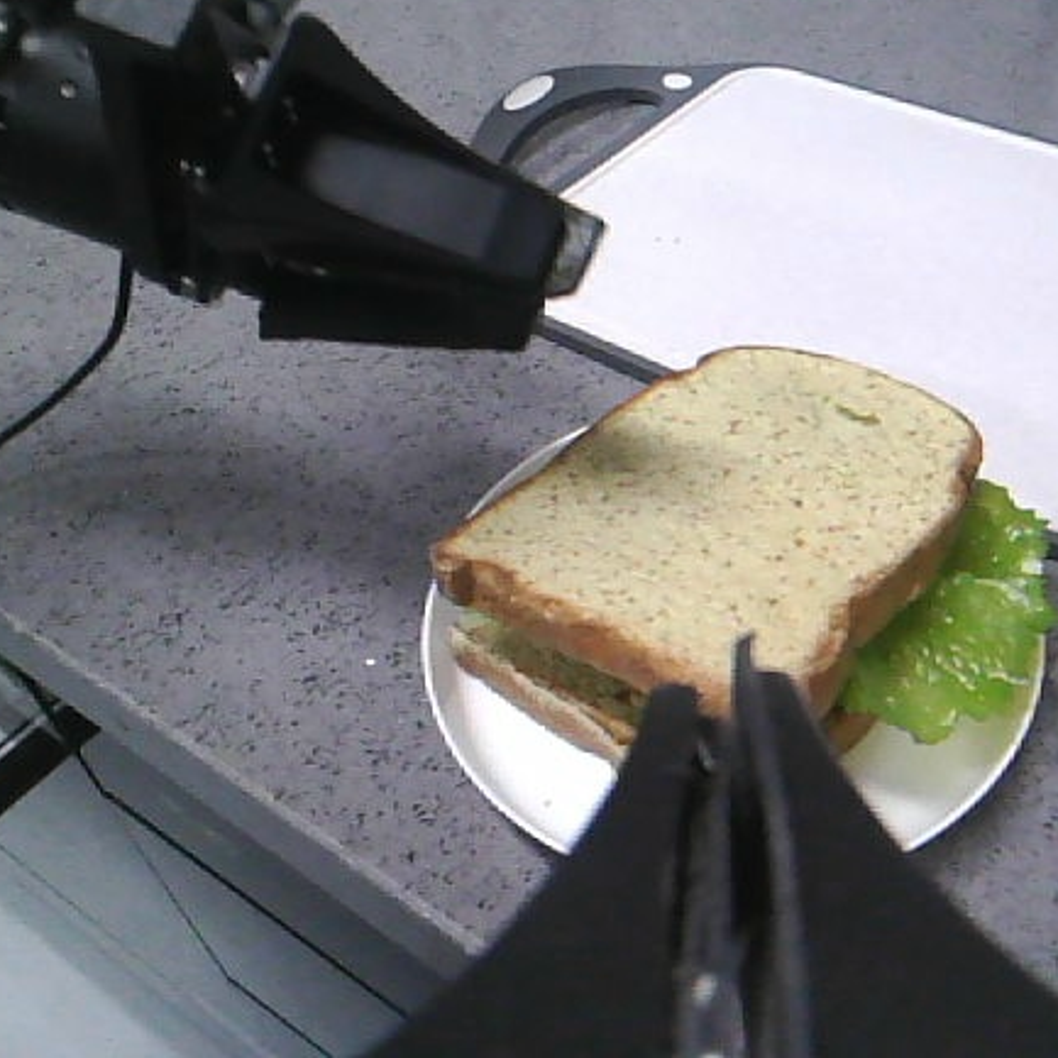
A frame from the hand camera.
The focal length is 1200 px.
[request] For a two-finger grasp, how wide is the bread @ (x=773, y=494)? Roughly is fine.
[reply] approx. 109 millimeters
